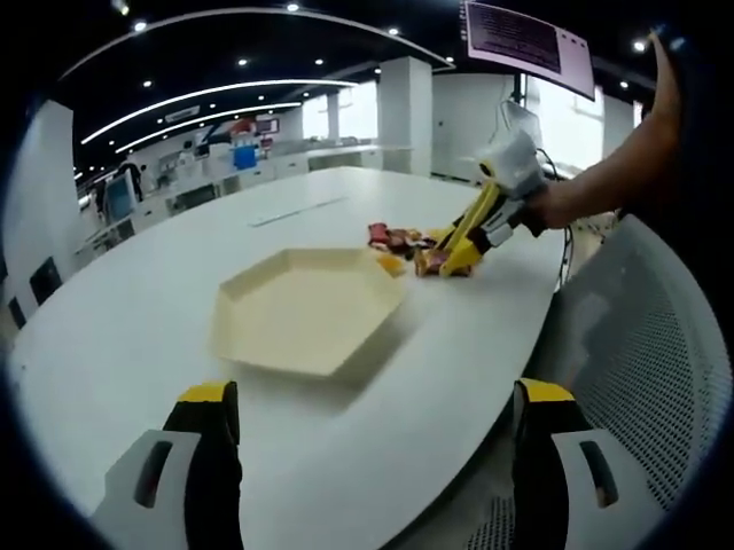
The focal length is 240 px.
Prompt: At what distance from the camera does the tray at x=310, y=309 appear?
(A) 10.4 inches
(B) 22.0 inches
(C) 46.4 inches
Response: (A) 10.4 inches

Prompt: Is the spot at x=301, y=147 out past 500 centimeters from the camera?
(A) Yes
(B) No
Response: (B) No

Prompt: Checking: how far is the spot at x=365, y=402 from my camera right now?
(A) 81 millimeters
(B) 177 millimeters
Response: (B) 177 millimeters

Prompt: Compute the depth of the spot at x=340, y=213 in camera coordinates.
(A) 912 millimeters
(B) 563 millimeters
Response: (B) 563 millimeters

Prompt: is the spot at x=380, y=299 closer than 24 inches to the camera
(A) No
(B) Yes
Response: (B) Yes

